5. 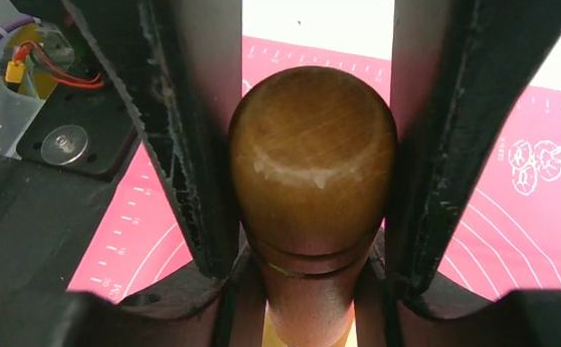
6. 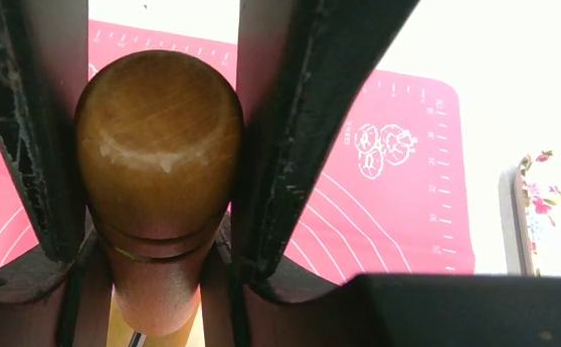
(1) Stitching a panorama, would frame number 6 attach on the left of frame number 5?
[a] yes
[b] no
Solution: [b]
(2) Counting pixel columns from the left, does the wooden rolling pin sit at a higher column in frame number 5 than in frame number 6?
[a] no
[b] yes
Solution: [b]
